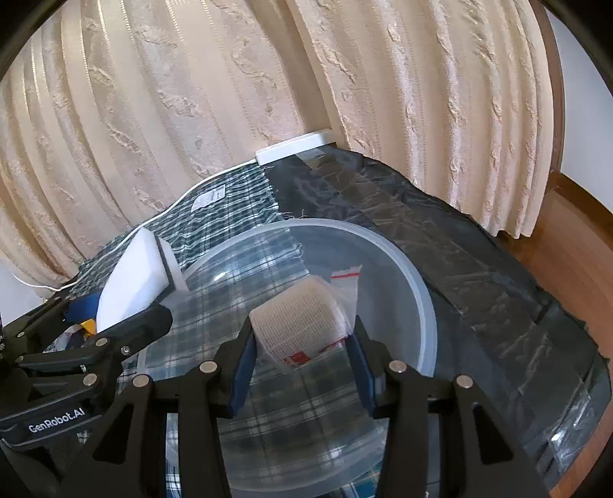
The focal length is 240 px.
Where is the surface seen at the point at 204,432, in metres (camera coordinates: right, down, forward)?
(-0.026, 0.046, 0.047)

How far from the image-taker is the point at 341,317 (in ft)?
0.32

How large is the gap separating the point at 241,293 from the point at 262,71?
18.79 inches

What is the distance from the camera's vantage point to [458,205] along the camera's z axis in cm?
67.9

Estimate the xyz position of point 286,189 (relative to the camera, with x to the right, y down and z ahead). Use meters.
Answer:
(-0.025, -0.116, 0.363)

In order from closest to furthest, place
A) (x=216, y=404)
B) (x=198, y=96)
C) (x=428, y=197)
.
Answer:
1. (x=216, y=404)
2. (x=428, y=197)
3. (x=198, y=96)

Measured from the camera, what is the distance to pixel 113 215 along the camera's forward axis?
1.519 feet

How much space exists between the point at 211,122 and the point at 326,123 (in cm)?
26.2

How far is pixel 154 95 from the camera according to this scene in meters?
0.32

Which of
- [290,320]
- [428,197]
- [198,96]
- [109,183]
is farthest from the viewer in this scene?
[109,183]

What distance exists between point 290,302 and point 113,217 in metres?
0.63

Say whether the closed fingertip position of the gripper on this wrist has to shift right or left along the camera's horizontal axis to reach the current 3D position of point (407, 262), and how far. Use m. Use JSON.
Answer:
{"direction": "right", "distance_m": 0.071}

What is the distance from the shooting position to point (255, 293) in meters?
0.22

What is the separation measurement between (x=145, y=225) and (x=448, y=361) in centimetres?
63.4

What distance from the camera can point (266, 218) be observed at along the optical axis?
308 mm

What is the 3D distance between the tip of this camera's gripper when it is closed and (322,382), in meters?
0.05

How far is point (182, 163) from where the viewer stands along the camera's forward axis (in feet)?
1.51

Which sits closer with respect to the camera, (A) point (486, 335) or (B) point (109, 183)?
(A) point (486, 335)

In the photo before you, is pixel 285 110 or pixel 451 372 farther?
pixel 285 110

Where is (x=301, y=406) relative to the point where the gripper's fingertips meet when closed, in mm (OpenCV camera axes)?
(-2, 58, 3)

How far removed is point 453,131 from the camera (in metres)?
0.47

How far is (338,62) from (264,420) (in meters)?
0.61

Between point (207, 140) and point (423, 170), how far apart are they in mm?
609

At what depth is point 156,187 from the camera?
479 millimetres

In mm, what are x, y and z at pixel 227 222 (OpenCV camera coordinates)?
(-113, -59, 341)

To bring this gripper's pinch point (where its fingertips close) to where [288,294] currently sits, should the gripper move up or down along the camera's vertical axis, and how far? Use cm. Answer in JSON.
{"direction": "up", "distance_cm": 2.1}

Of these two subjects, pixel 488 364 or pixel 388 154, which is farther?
pixel 388 154
